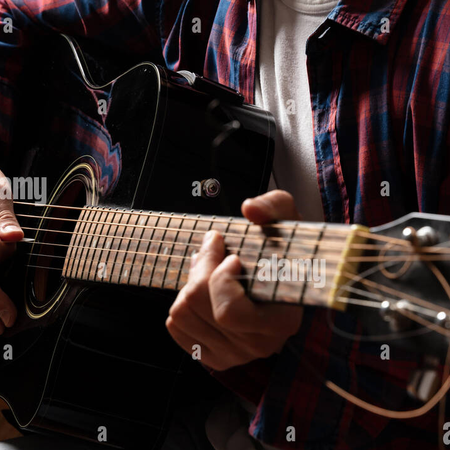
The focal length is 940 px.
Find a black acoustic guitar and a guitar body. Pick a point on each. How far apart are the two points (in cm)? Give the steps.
Black acoustic guitar: pixel (161, 208), depth ~ 98.5 cm
Guitar body: pixel (71, 320), depth ~ 101.7 cm
Gap across the image ~ 15.7 cm
Depth gap = 101.7 - 98.5 = 3.2 cm
Straight-line distance = sqrt(gap across the image**2 + depth gap**2) = sqrt(15.7**2 + 3.2**2) = 16.0 cm
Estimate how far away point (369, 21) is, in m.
0.95
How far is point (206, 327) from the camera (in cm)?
82.7
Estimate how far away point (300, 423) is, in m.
0.91
